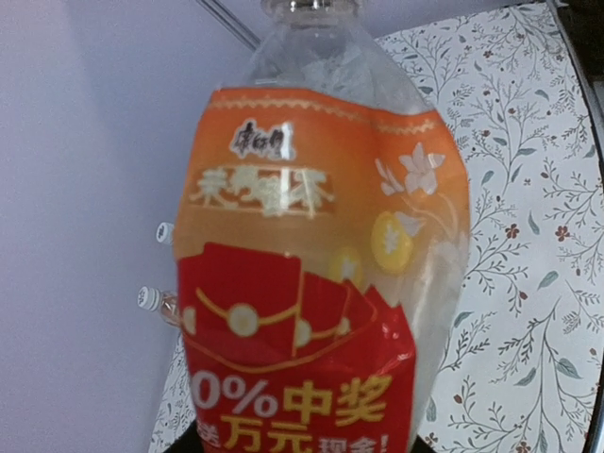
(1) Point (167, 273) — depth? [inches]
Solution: It's roughly 25.4 inches from the lens.
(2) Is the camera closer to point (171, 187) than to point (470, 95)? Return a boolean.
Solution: false
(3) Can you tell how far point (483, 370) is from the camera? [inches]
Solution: Point (483, 370) sits about 11.0 inches away.
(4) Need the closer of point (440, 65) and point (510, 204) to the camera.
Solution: I'd say point (510, 204).
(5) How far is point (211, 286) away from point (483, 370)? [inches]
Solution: Approximately 13.7 inches.
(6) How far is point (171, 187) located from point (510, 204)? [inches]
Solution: About 24.6 inches.
